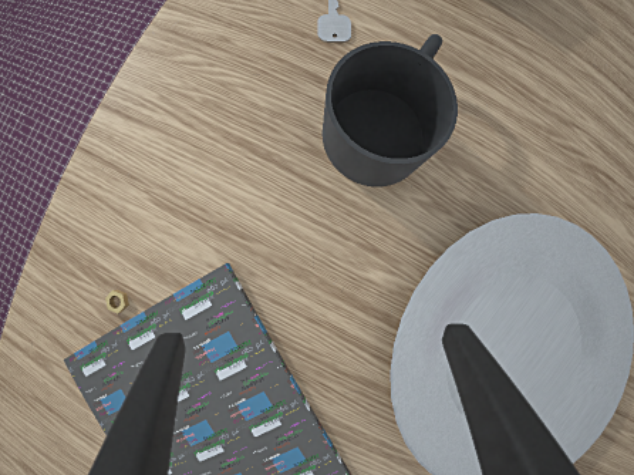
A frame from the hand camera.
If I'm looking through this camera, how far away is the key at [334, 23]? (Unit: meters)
0.311 m
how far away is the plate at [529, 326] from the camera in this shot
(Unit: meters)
0.299 m
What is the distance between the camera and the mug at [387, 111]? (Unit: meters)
0.306 m
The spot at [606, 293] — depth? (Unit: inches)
11.4 in
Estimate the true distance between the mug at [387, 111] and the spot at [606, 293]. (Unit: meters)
0.239 m
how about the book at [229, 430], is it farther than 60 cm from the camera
Nope
